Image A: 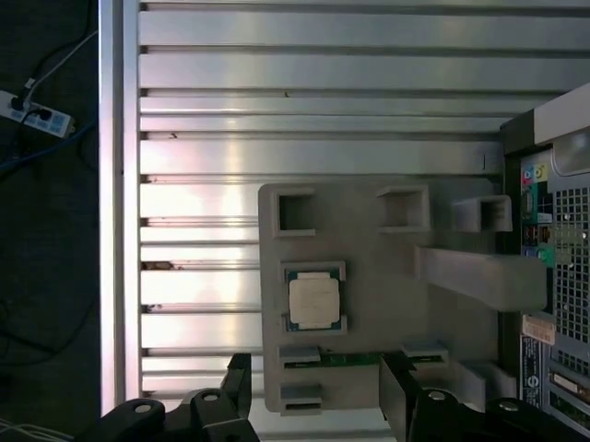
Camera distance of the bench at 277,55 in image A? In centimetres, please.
33.3 cm
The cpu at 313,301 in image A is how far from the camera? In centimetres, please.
31.4 cm
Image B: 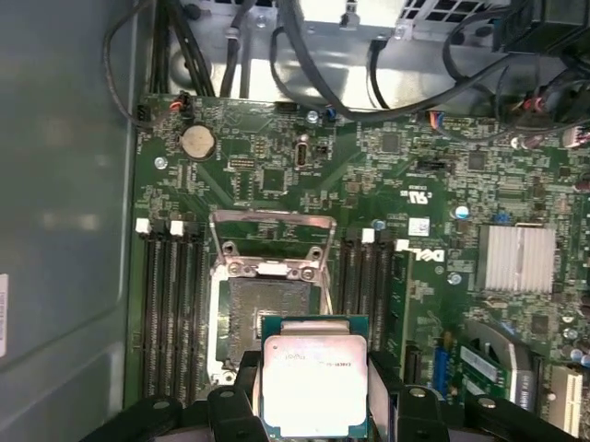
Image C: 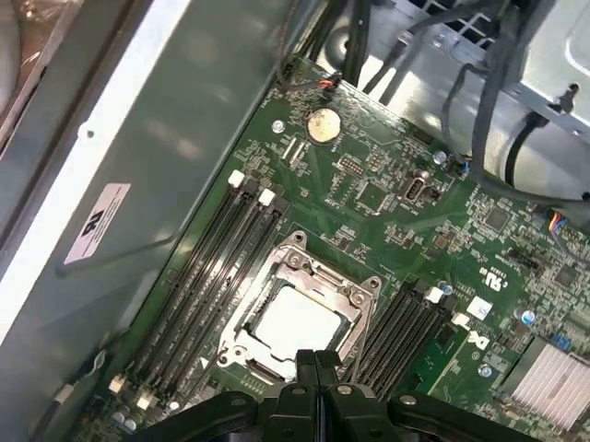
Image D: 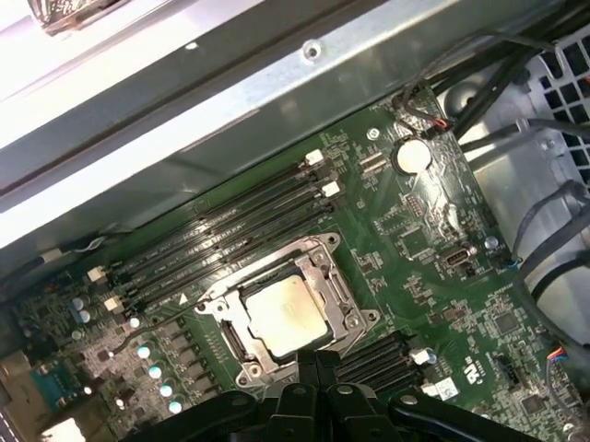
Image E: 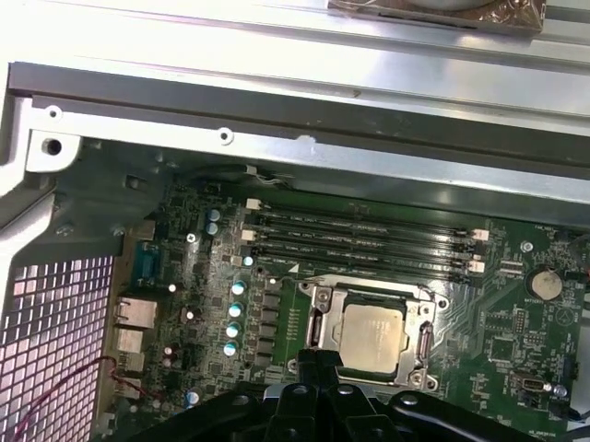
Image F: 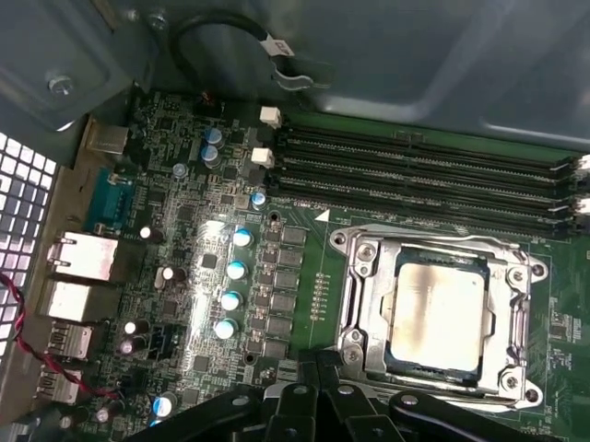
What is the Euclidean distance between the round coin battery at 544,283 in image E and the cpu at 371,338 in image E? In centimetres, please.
12.5 cm
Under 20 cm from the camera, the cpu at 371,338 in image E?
Nope
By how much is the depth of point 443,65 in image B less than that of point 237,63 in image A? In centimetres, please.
8.1 cm
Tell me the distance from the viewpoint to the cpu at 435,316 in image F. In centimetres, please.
16.3 cm
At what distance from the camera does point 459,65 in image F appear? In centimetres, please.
14.2 cm
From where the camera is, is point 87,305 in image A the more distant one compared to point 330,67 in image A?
Yep
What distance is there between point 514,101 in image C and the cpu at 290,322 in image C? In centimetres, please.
20.6 cm
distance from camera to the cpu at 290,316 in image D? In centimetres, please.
23.1 cm
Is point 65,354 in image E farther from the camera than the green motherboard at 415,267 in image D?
Nope
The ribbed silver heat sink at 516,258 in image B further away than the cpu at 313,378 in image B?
Yep
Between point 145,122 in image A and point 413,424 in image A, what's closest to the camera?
Point 413,424 in image A
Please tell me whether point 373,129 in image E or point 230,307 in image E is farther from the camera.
Point 230,307 in image E
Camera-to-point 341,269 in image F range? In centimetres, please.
17.5 cm
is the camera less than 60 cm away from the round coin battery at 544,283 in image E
Yep
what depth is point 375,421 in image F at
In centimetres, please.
9.6 cm
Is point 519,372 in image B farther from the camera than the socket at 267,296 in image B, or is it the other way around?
The socket at 267,296 in image B
